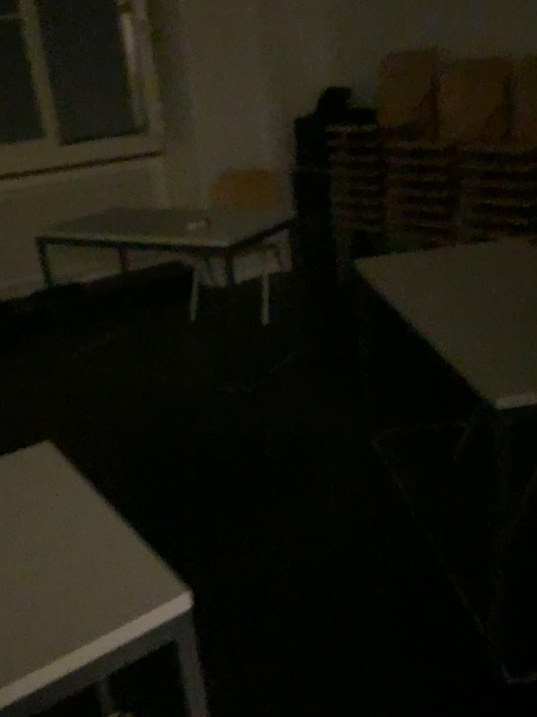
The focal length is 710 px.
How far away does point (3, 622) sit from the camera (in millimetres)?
942

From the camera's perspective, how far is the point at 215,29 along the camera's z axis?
446cm

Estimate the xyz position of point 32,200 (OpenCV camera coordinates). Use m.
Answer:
(-1.53, -1.02, 4.55)

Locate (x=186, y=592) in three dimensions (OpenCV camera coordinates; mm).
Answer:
(-119, 339, 1015)

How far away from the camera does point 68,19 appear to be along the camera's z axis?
447 centimetres

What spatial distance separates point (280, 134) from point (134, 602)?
4.41 meters

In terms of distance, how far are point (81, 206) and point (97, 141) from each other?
447mm

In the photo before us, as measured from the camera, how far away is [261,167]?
4845 mm

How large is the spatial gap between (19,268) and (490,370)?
12.3 feet

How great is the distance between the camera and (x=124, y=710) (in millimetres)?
1568

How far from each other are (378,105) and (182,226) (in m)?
1.86

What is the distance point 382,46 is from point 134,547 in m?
4.26

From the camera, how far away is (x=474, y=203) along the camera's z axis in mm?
3603

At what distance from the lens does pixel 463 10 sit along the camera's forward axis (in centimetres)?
395

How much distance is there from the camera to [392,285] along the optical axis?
218 cm

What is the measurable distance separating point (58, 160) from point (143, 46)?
3.04 feet

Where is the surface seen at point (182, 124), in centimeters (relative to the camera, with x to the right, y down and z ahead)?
(-57, -155, 468)

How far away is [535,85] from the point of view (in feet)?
11.8
